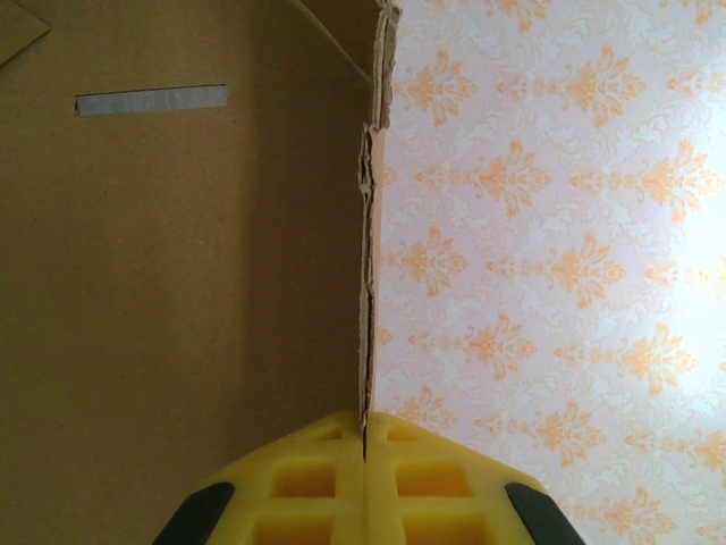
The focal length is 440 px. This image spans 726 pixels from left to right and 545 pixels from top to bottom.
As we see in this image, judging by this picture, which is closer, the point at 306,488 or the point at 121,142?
the point at 306,488

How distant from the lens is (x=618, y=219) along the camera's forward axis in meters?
0.351

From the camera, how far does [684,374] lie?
0.357 meters

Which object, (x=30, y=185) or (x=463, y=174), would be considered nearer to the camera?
(x=30, y=185)

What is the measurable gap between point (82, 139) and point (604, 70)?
0.353 metres

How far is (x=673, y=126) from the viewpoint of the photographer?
0.335 m

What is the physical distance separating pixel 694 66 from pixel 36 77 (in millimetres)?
409

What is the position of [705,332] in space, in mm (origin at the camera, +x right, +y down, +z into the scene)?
(269, 51, 350)

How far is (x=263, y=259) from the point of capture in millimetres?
151

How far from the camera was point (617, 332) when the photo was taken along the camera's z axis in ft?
1.189

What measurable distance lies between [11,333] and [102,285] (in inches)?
1.84

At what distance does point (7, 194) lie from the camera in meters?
0.171

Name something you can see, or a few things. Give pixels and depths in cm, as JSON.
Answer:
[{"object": "raised panel", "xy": [171, 285], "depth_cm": 15.9}]

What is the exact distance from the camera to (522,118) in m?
0.354

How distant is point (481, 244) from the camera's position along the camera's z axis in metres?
0.373

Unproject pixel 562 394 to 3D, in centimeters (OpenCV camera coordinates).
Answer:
(16.7, 10.8, 37.8)

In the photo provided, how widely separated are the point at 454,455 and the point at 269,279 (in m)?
0.096

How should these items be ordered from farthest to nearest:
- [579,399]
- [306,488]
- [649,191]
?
1. [579,399]
2. [649,191]
3. [306,488]
